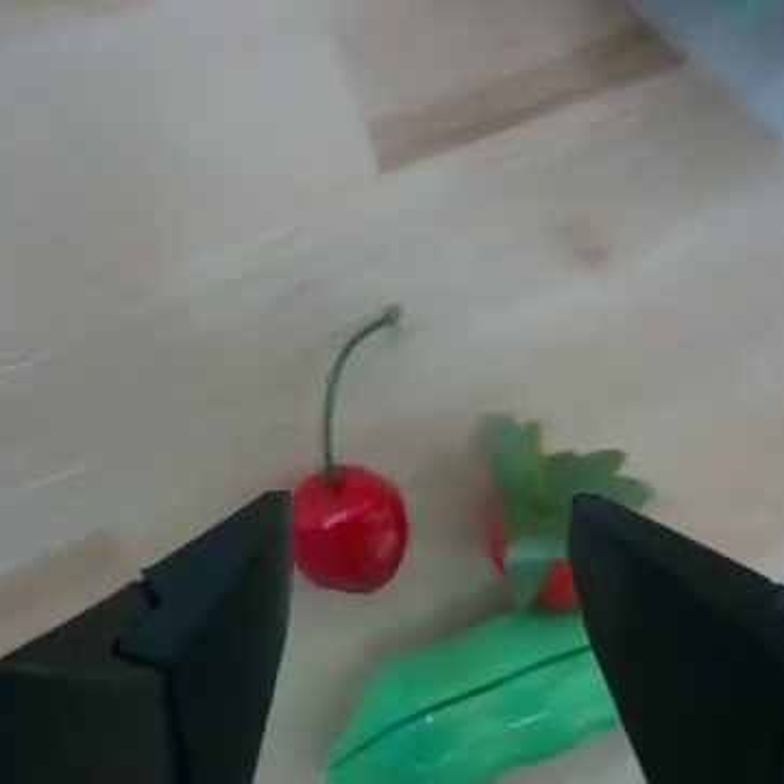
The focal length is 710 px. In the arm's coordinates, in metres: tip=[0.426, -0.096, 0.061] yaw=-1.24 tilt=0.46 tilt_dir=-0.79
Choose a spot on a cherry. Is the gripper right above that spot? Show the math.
Cherry: at (347, 525)
Spot straight below the gripper: (355, 477)
Offset right in the image ≈ -0.002 m
Offset up in the image ≈ -0.009 m
Image right, in the arm's axes = (cos(yaw), sin(yaw)) = (cos(-1.24), sin(-1.24)) = (0.325, -0.946)
Image up, in the arm's axes = (-sin(yaw), cos(yaw)) = (0.946, 0.325)
Move = offset right × image right + offset up × image up = -0.002 × (0.325, -0.946) + (-0.009) × (0.946, 0.325) = (-0.009, -0.001) m
New position = tip + move = (0.426, -0.096) + (-0.009, -0.001) = (0.417, -0.097) m
Distance to move = √((-0.009)² + (-0.001)²) = 0.009 m
Lined up (within 0.02 m)? 0.009 < 0.02, so yes
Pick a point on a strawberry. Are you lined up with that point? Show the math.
Strawberry: at (543, 530)
Spot straight below the gripper: (355, 477)
Offset right in the image ≈ 0.039 m
Offset up in the image ≈ -0.013 m
Image right, in the arm's axes = (cos(yaw), sin(yaw)) = (cos(-1.24), sin(-1.24)) = (0.325, -0.946)
Image up, in the arm's axes = (-sin(yaw), cos(yaw)) = (0.946, 0.325)
Move = offset right × image right + offset up × image up = 0.039 × (0.325, -0.946) + (-0.013) × (0.946, 0.325) = (0.000, -0.041) m
New position = tip + move = (0.426, -0.096) + (0.000, -0.041) = (0.426, -0.137) m
Distance to move = √(0.000² + (-0.041)²) = 0.041 m
Lined up (within 0.02 m)? 0.041 ≥ 0.02, so no
